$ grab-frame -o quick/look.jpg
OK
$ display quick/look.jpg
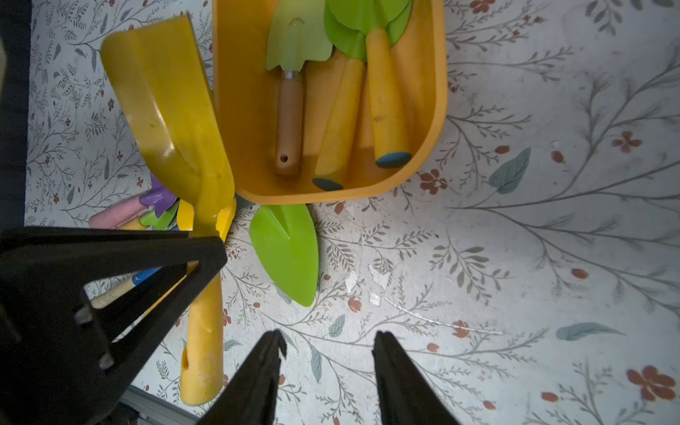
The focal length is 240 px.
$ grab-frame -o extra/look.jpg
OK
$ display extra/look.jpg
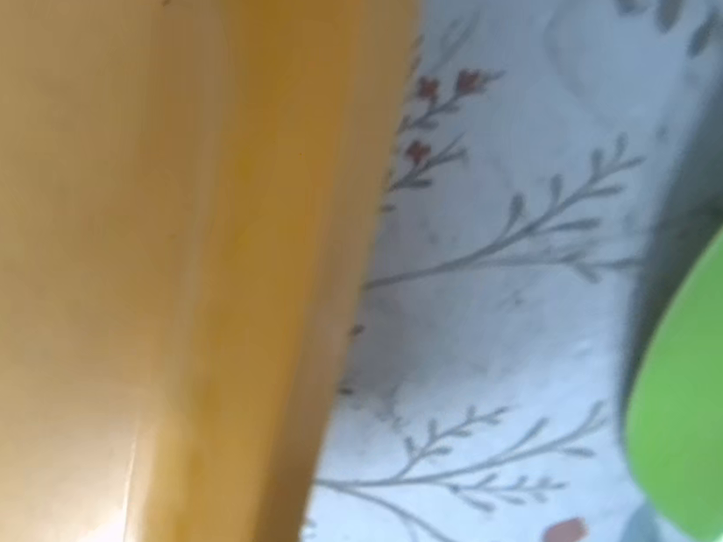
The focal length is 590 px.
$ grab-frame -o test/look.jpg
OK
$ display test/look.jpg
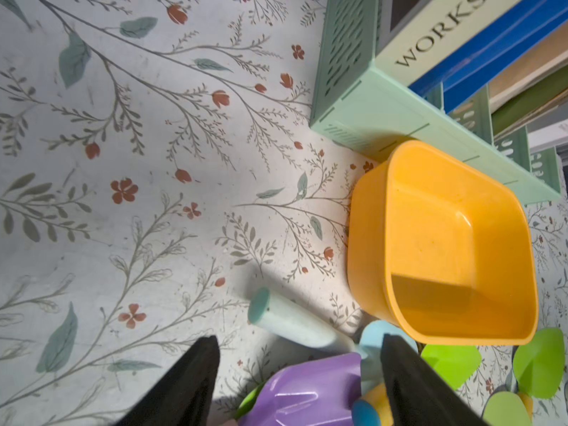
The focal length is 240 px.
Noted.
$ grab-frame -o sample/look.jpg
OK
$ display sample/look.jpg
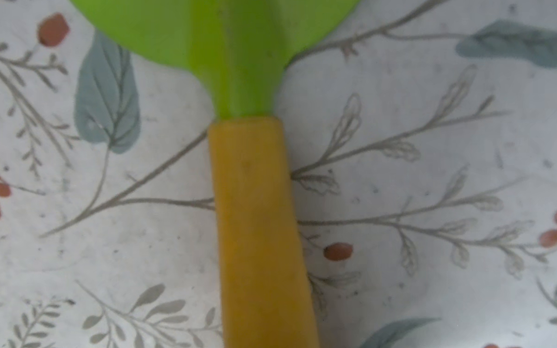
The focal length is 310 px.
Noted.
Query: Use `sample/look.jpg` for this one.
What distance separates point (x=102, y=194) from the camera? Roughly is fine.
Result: I'd estimate 9cm.
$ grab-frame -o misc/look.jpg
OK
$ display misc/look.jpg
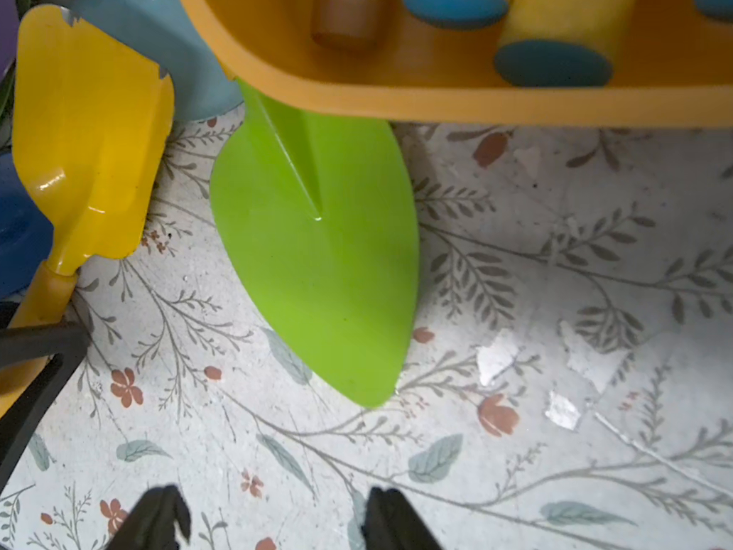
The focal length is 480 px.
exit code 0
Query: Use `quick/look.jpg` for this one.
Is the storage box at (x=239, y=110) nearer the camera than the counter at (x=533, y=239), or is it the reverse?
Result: Pretty sure it's the counter.
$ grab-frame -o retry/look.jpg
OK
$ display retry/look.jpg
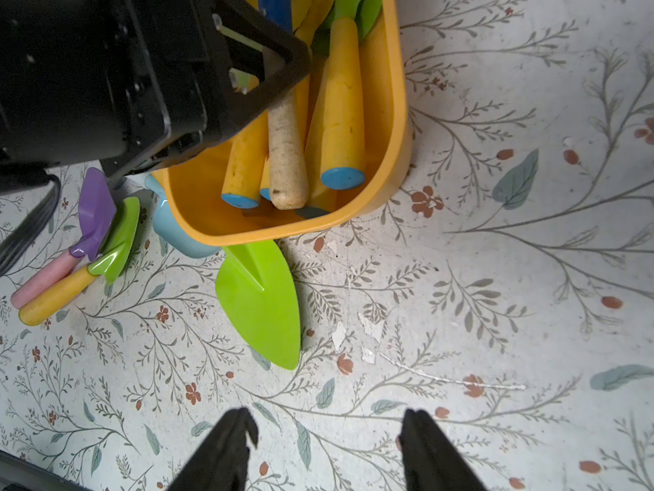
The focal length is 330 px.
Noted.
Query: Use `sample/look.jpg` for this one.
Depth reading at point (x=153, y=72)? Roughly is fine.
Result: Point (x=153, y=72) sits about 8cm away.
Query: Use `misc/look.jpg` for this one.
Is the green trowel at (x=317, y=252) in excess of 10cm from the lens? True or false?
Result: True.
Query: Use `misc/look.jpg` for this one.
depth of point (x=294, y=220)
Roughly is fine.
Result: Somewhere near 17cm.
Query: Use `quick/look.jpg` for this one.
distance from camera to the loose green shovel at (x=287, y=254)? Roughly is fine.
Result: It's 24cm away.
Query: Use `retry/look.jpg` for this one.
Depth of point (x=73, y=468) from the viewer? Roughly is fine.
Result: It's roughly 39cm from the lens.
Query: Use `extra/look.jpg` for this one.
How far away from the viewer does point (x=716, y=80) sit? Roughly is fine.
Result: 12cm.
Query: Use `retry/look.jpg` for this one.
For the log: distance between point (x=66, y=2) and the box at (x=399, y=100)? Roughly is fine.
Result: About 13cm, straight-line.
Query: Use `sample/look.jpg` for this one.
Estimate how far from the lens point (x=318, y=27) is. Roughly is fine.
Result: Approximately 7cm.
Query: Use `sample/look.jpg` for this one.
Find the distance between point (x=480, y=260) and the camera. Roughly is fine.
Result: Approximately 9cm.
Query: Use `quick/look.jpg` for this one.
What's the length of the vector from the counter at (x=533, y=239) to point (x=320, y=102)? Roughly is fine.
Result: About 20cm.
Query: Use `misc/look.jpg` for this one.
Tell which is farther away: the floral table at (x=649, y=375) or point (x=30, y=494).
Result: Point (x=30, y=494) sits farther back.
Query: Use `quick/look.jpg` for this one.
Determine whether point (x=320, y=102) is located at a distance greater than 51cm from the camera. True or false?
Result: False.
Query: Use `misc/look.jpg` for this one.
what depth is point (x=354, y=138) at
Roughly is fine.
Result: About 16cm.
